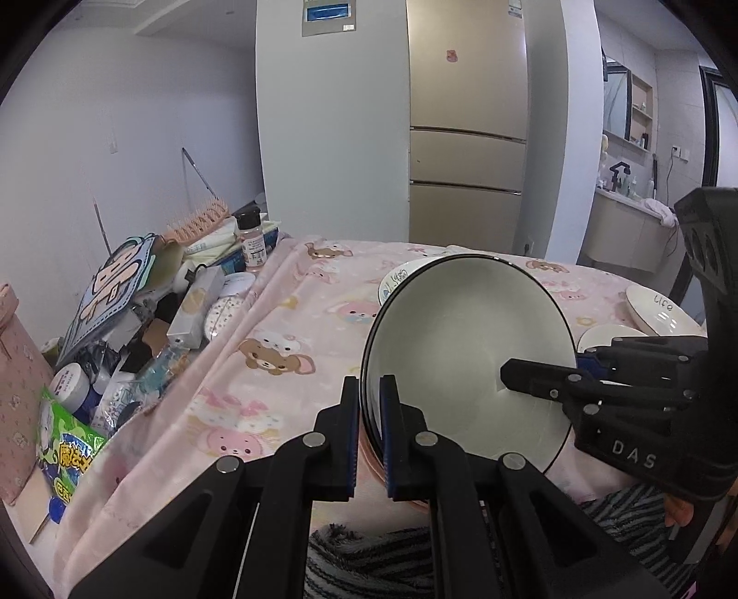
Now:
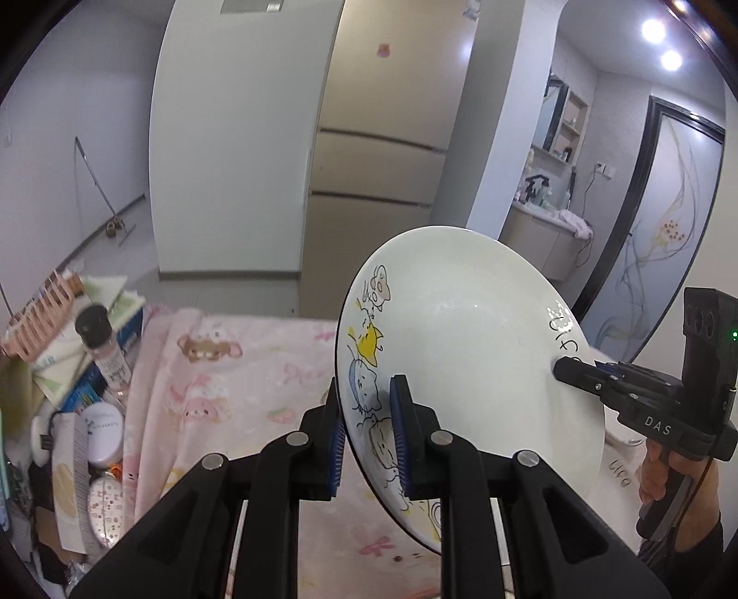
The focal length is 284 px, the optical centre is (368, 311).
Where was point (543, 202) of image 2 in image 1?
[629, 192]
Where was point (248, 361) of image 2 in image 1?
[356, 257]
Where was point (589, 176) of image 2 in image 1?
[668, 162]
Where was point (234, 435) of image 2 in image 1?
[339, 290]
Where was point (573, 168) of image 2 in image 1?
[653, 155]
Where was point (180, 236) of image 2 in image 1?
[295, 229]
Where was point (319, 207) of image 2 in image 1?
[421, 195]
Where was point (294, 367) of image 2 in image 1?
[390, 262]
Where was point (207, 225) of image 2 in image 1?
[320, 219]
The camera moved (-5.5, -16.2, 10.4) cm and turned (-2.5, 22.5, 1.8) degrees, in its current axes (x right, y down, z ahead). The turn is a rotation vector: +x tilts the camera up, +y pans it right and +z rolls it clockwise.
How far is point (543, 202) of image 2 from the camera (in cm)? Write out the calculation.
In image 1: (629, 192)
Lens distortion: too large to triangulate
Depth by eye ≈ 171.8 cm
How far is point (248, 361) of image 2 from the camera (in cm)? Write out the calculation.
In image 1: (356, 257)
Lens distortion: too large to triangulate
Depth by eye ≈ 31.0 cm
